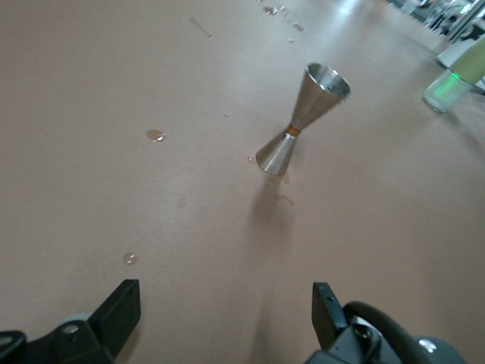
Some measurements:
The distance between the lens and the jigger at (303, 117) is 0.280 m.
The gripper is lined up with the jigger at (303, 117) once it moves 0.066 m right and 0.116 m up.
